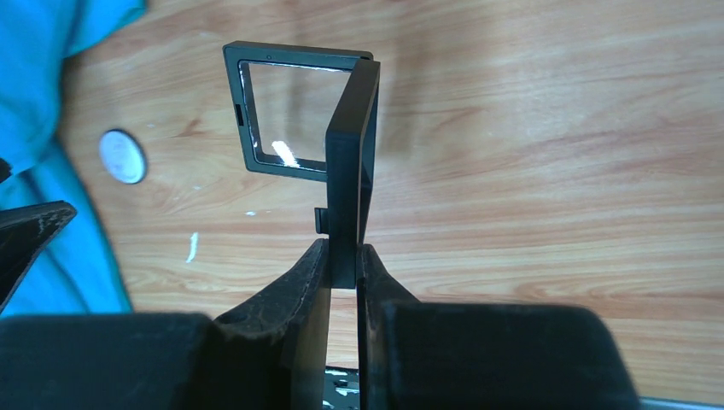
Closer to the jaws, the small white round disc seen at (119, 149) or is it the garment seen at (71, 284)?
small white round disc
